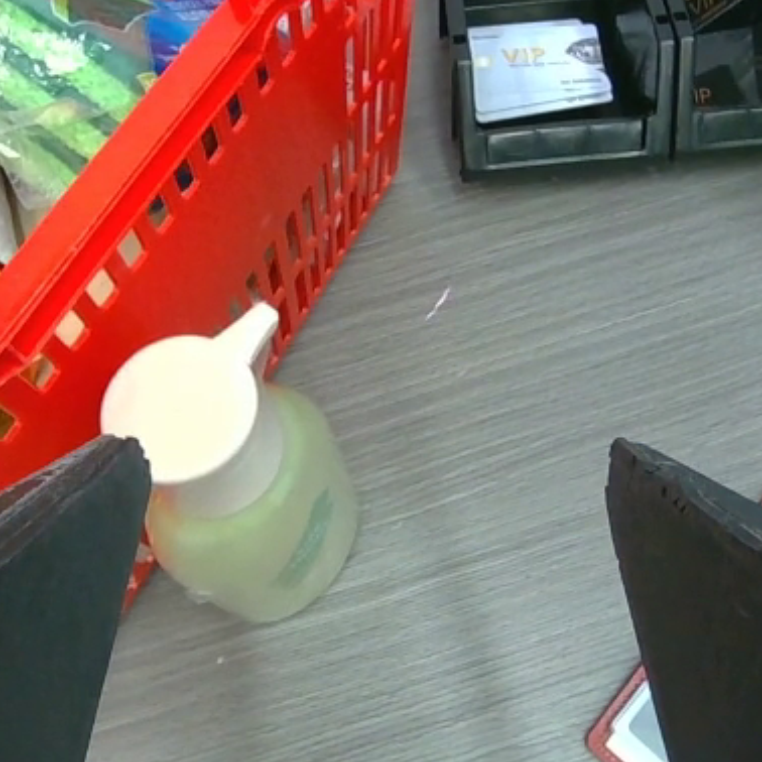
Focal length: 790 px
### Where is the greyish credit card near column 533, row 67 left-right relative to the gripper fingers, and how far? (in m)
right: 0.094

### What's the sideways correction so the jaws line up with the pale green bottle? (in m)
left: 0.043

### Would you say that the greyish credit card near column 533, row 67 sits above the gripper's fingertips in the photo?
yes

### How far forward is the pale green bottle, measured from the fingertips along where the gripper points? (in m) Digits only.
0.052

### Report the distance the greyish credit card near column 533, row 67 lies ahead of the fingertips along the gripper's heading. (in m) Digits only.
0.377

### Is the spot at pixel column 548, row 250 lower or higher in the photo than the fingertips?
higher

